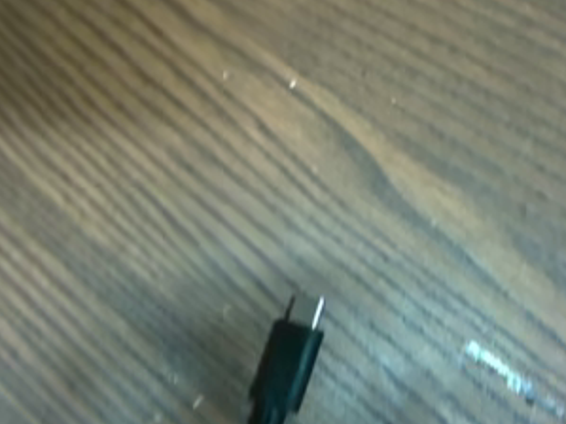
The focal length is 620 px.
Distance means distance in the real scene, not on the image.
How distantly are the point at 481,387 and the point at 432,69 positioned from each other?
0.289ft

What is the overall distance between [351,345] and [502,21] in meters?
0.107

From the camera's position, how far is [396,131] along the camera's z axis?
0.564ft

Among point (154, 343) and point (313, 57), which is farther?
point (313, 57)

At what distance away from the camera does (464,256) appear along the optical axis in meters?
0.163

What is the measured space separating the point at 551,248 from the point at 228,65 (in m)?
0.102

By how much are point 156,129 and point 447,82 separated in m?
0.085

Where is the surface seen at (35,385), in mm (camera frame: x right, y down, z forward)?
(-60, 41, 151)

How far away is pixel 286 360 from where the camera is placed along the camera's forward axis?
150 millimetres

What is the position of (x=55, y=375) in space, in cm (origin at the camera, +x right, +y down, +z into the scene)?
(-5.5, 3.9, 15.2)

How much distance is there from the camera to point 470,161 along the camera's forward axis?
17.1cm

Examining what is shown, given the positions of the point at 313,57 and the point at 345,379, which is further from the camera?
the point at 313,57

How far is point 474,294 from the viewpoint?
6.32 inches

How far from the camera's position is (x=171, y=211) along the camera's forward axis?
163 mm

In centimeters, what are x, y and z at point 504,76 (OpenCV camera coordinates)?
(6.5, -4.0, 17.8)

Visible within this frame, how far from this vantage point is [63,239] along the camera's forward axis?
16.0 cm

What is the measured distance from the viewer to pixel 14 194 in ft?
0.536

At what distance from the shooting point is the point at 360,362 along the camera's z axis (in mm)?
155

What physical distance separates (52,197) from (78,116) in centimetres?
2.4

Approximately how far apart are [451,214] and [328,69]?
0.177 feet
